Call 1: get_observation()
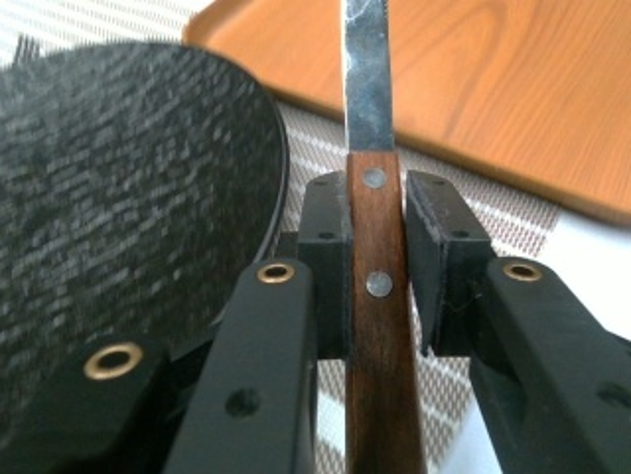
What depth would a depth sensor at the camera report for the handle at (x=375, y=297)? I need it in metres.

0.095m

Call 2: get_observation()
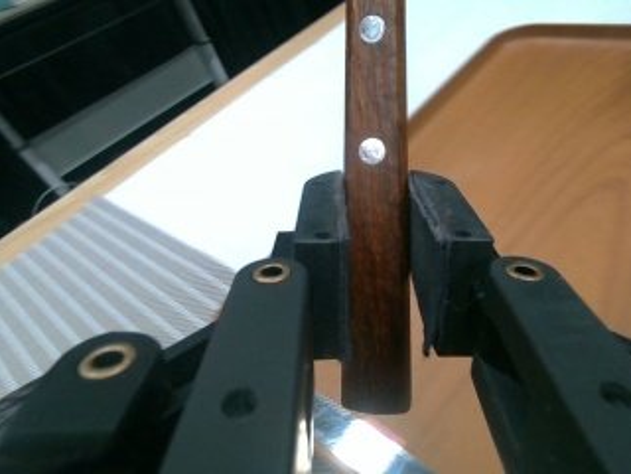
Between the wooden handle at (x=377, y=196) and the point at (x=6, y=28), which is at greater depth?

the point at (x=6, y=28)

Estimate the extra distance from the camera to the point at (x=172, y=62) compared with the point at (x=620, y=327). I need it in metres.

1.596m

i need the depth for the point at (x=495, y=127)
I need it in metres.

0.288m

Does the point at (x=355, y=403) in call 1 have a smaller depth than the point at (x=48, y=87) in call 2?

yes

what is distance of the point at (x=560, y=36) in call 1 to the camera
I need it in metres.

0.197m

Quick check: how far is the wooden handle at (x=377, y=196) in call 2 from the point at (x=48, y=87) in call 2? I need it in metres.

1.779m

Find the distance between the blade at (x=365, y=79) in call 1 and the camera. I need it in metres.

0.121m

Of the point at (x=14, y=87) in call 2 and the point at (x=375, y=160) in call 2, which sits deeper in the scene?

the point at (x=14, y=87) in call 2

